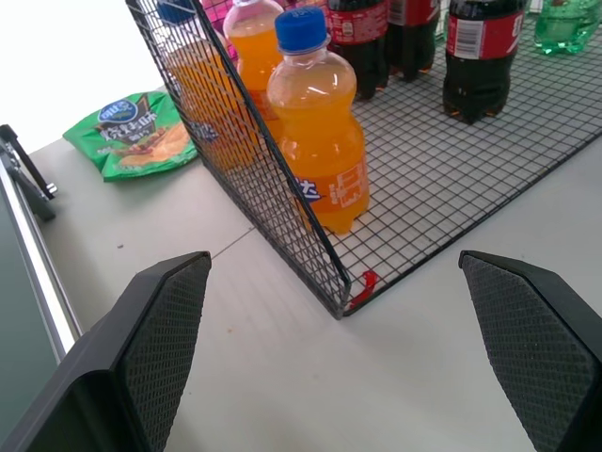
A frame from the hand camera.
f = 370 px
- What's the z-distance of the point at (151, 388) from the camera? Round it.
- 7 cm.
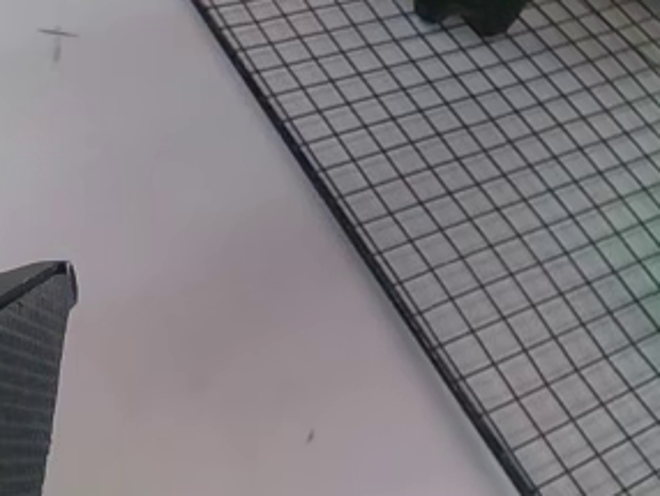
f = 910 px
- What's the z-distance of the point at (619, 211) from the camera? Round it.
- 33 cm.
